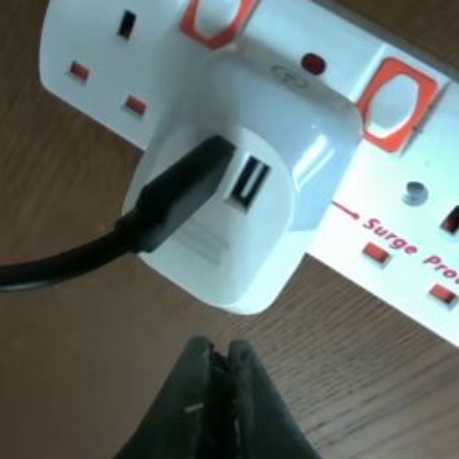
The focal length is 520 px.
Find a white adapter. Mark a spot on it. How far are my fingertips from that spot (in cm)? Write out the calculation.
Where the fingertips would meet: at (223, 364), depth ≈ 9.5 cm
White adapter: at (231, 255), depth ≈ 13.3 cm
Forward = object depth - fingertip depth = 13.3 - 9.5 = 3.8 cm
Right of the fingertips ≈ 0.2 cm
Down from the fingertips ≈ -1.4 cm
Distance = √(forward² + right² + down²) = √(3.8² + 0.2² + (-1.4)²) = 4.1 cm
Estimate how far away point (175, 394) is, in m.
0.071
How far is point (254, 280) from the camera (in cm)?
13.3
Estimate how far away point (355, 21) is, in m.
0.143
